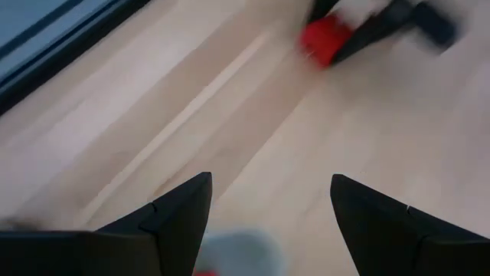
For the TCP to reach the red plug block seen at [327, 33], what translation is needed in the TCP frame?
Right 79 mm / up 74 mm / forward 206 mm.
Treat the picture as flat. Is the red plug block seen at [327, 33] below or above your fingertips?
Above.
